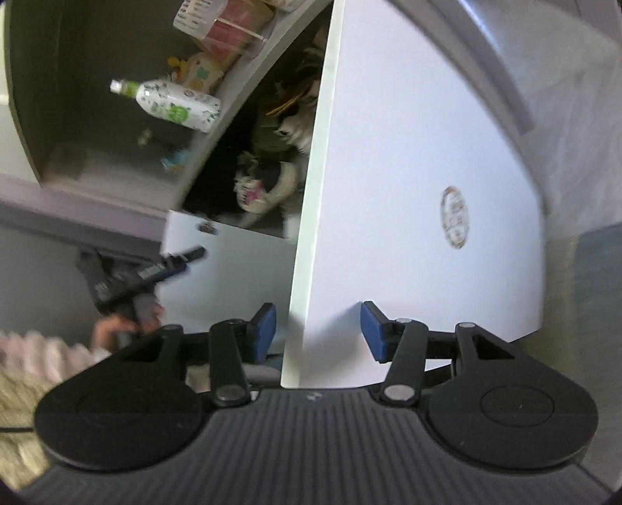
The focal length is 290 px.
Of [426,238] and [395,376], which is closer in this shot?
[395,376]

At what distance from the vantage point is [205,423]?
4.7 centimetres

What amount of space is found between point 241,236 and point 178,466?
834mm

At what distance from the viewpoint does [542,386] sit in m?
0.047

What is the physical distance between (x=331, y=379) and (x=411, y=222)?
0.115 meters

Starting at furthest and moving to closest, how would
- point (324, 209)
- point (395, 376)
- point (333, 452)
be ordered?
point (324, 209), point (395, 376), point (333, 452)

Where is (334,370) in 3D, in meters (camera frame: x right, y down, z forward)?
(0.009, 0.062, 0.138)

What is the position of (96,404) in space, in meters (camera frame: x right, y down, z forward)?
(-0.049, 0.034, 0.042)

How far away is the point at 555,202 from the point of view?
0.694 m

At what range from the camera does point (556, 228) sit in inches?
27.14

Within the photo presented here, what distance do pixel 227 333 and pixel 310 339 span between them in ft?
0.169

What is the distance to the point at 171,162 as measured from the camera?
70.6 centimetres

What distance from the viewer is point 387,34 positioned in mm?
187

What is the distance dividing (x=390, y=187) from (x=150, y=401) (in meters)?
0.166

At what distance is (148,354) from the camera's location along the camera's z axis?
0.245 ft

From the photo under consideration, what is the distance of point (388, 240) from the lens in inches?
6.69

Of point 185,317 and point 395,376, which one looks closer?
point 395,376

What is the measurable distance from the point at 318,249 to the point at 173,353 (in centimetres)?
8.2

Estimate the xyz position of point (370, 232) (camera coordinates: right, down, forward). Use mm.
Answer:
(30, -10, 160)

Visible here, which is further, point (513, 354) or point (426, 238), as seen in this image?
point (426, 238)

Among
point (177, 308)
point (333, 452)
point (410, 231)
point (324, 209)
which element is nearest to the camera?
point (333, 452)

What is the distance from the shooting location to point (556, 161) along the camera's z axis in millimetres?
682

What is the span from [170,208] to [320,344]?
2.484ft
